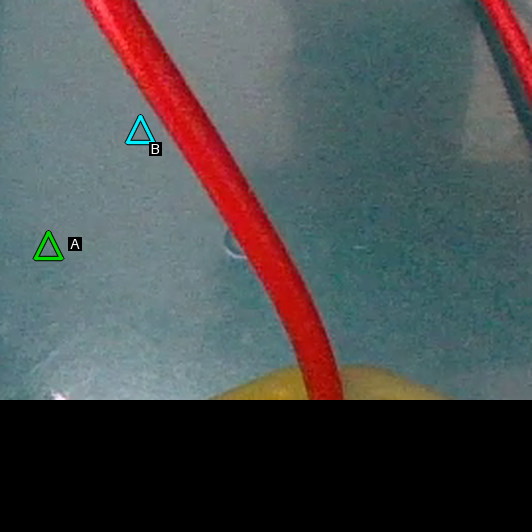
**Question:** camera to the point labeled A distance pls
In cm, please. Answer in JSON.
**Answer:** {"estimate_cm": 13.1}

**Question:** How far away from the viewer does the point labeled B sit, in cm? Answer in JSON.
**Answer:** {"estimate_cm": 12.5}

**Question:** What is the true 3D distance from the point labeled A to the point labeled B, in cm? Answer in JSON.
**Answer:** {"estimate_cm": 2.5}

